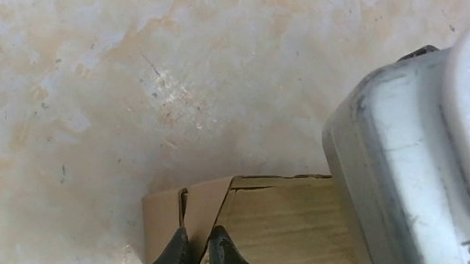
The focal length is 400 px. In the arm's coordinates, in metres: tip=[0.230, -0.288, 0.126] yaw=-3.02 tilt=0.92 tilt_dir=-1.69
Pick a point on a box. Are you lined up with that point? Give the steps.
Box: pixel (277, 212)
Going straight down, the gripper lands at: (202, 233)
Gap right in the picture: about 0.042 m
Gap up in the picture: about 0.006 m
Picture right, in the arm's axes = (cos(yaw), sin(yaw)) = (cos(-3.02), sin(-3.02)) = (-0.993, -0.121)
Picture up, in the arm's axes = (-sin(yaw), cos(yaw)) = (0.121, -0.993)
Move = gap right * picture right + gap up * picture up = 0.042 * (-0.993, -0.121) + 0.006 * (0.121, -0.993) = (-0.041, -0.011) m
Goal = tip + move = (0.230, -0.288) + (-0.041, -0.011) = (0.189, -0.299) m
Length of the move = sqrt((-0.041)^2 + (-0.011)^2) = 0.042 m
Lined up (within 0.02 m)? 0.042 >= 0.02, so no
